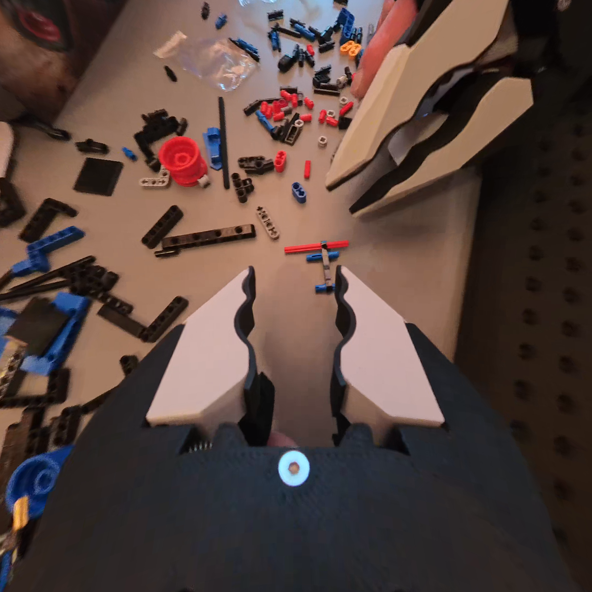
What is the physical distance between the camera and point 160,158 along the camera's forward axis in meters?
0.189

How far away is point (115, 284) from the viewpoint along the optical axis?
0.612 ft

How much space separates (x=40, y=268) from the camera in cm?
18.5

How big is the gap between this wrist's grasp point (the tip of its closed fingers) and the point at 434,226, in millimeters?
118

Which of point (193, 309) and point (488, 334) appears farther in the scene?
point (193, 309)

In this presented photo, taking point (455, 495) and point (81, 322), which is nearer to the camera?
point (455, 495)

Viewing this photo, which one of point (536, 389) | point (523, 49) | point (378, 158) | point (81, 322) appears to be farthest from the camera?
point (378, 158)

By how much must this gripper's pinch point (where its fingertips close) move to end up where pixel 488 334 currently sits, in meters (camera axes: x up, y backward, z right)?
(-0.039, 0.000, 0.118)

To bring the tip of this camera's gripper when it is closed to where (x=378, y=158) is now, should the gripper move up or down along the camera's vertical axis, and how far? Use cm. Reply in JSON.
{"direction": "up", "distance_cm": 9.8}

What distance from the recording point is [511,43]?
0.122m

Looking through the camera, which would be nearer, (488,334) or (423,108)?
(488,334)

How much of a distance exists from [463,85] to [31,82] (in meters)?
0.321

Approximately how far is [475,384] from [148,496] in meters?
0.168

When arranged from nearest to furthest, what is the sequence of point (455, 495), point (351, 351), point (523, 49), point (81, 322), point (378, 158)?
point (455, 495), point (351, 351), point (523, 49), point (81, 322), point (378, 158)

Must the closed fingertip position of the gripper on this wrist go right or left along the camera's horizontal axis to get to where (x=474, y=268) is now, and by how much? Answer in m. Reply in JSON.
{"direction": "right", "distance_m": 0.123}

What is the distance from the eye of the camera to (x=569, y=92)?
0.126 m

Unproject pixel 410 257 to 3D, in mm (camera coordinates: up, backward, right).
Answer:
(28, -184, 85)

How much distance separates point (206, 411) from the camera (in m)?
0.063

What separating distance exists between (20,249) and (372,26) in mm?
367

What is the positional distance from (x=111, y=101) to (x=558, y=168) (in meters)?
0.372

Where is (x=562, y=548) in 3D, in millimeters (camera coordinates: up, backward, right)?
(-123, -121, 130)

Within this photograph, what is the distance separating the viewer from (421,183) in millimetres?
142

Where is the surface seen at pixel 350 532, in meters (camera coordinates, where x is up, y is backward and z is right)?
(-0.039, -0.041, 0.009)

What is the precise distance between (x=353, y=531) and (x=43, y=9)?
1.227ft

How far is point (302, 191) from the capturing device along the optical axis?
193 millimetres

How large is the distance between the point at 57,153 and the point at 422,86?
289 mm

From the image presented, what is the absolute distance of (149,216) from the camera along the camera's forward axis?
0.200 metres
